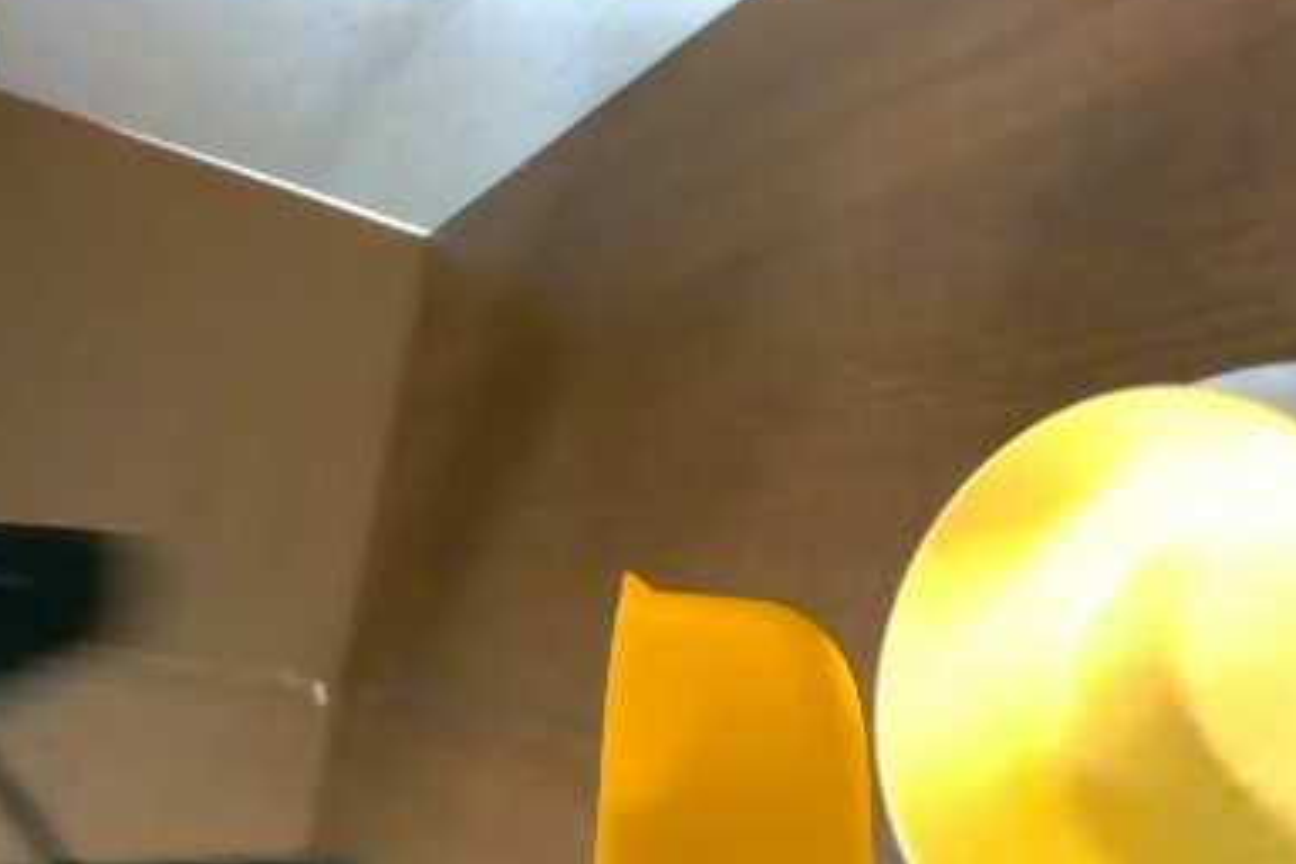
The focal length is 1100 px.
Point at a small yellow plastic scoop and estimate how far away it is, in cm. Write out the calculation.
Position in the image: (737, 845)
Endpoints: (597, 828), (870, 845)
Span in the image = sqrt((870 - 597)^2 + (845 - 828)^2) = 274 px
True span ≈ 3.0 cm
Distance = focal length * true span / span in the image = 1100 * 3.0 / 274 = 12.0 cm
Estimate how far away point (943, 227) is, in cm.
40.1
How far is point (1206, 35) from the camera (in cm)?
32.0
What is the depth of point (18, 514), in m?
0.847
